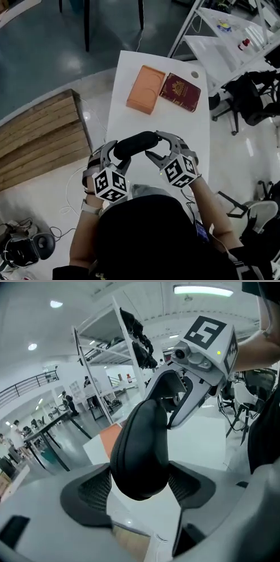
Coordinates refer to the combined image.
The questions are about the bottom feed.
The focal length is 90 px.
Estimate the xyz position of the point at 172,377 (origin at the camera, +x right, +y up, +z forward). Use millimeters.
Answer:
(70, 96, 168)

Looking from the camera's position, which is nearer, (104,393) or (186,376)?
(186,376)

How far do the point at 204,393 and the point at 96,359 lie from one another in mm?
1117

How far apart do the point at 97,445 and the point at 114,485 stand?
0.347 meters

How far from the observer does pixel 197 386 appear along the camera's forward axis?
4.80 inches

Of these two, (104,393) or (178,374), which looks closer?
(178,374)

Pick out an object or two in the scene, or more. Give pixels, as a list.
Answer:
- case (141, 448)

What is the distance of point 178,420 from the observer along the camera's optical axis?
0.138m

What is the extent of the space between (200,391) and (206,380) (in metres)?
0.023

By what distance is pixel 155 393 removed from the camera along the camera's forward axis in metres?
0.182

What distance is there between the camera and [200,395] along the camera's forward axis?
119mm

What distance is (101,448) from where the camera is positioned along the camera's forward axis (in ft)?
1.676

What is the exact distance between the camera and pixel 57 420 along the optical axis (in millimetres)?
889

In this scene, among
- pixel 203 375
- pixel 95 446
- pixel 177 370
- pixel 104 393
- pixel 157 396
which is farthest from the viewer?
pixel 104 393

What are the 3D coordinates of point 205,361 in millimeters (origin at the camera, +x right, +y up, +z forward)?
(114, 105, 110)

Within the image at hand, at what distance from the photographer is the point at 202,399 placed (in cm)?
11.9

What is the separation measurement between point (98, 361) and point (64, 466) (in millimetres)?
1388

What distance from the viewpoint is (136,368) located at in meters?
0.719
